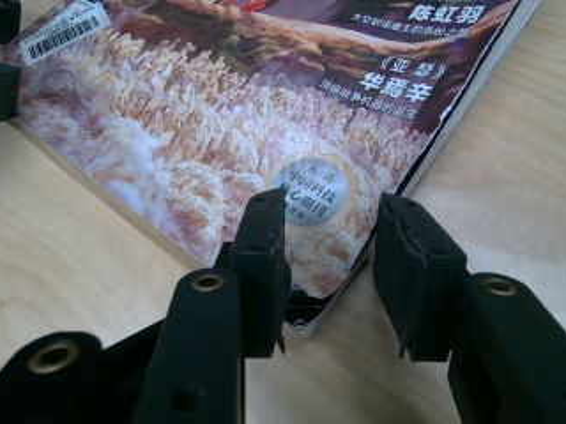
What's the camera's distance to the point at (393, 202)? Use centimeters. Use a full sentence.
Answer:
In camera coordinates, the point at (393, 202) has a depth of 9.3 cm.
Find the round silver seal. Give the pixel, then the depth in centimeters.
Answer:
(308, 191), 11.8 cm
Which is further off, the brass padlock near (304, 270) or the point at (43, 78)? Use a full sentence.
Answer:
No brass padlock in view, so I can't say.
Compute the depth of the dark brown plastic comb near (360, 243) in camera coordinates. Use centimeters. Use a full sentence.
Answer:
I don't see any dark brown plastic comb in this image.
